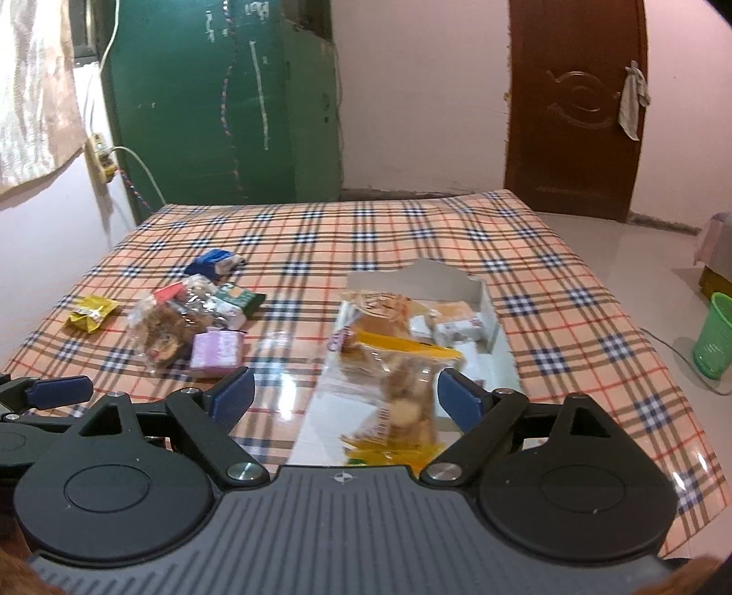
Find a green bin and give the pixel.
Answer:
[713, 336]

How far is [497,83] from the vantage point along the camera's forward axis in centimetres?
130.5

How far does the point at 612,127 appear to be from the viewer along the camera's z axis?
1275mm

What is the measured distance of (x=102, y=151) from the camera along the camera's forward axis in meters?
0.761

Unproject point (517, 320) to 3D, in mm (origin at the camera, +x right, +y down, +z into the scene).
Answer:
(204, 38, 368)

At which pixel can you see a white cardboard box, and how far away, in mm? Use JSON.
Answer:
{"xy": [484, 293], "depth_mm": 366}

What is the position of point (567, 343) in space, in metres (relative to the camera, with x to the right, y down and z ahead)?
(0.253, 0.062, 0.325)

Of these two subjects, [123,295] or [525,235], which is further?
[525,235]

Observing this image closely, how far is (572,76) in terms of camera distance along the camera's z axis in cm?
118.1

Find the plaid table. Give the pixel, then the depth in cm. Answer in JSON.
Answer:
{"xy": [571, 320], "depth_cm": 35.1}

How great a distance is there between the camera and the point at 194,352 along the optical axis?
0.317m

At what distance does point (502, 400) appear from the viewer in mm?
83

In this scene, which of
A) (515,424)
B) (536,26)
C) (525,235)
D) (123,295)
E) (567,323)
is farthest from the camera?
(536,26)

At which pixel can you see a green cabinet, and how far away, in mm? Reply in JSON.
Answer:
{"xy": [219, 100], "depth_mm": 754}

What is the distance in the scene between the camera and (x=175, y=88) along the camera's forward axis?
0.737 m

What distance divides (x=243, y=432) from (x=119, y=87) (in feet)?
3.515

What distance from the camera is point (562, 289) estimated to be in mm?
401

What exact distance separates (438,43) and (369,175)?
76.5 cm

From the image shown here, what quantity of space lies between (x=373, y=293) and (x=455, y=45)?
1.514 meters

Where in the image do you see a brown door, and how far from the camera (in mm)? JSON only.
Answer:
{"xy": [576, 105], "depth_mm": 1267}

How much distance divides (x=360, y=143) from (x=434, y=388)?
1530 millimetres

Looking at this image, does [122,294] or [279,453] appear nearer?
[279,453]

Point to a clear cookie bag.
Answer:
(403, 389)
